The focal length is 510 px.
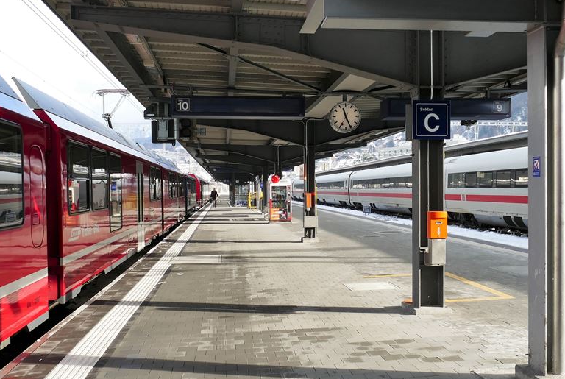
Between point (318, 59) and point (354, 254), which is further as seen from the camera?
point (354, 254)

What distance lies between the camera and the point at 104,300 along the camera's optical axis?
27.5 ft

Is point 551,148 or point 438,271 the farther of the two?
point 438,271

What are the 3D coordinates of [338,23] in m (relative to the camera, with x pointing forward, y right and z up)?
(4.78, 0.52, 1.53)

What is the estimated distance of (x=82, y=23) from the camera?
6.91 m

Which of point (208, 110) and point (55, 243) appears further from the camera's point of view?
point (208, 110)

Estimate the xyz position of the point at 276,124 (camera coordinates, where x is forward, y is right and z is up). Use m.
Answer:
(17.66, -0.17, 2.24)

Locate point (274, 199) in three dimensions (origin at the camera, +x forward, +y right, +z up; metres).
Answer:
(28.50, -0.41, -0.55)

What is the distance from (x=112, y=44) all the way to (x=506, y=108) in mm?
8334

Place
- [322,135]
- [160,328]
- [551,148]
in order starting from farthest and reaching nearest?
[322,135]
[160,328]
[551,148]

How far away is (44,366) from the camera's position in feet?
17.0

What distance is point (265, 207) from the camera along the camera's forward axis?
119 ft

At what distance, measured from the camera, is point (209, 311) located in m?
7.55

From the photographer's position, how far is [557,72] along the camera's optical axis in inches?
175

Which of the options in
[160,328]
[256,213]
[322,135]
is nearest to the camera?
[160,328]

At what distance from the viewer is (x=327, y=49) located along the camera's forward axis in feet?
25.3

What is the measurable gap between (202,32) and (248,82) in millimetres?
4914

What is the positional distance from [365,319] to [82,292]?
18.7ft

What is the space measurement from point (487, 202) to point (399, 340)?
1529 centimetres

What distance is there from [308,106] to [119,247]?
22.7 feet

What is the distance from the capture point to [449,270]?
1080 centimetres

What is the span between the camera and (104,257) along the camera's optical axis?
9470 millimetres

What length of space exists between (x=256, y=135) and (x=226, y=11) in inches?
594
